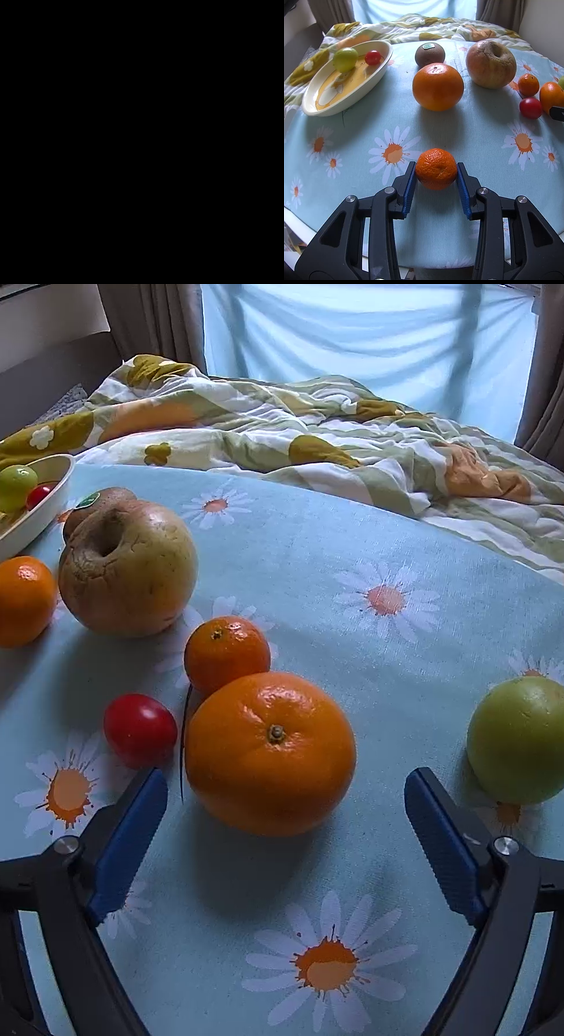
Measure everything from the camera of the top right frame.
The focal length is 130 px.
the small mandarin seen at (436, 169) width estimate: 3 cm
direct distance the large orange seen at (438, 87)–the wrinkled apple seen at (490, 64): 7 cm
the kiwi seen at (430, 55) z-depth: 17 cm
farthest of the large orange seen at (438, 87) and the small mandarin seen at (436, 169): the large orange
